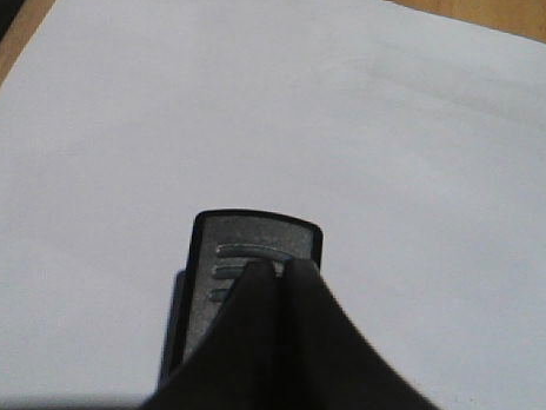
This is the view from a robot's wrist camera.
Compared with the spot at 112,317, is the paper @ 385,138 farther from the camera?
yep

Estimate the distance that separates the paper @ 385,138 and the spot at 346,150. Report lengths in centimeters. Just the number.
1.8

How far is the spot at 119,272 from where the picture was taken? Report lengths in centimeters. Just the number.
21.0

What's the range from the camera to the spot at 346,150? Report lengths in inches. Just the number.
9.2

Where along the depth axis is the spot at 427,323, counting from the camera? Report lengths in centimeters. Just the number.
20.7

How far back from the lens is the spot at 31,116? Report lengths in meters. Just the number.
0.235

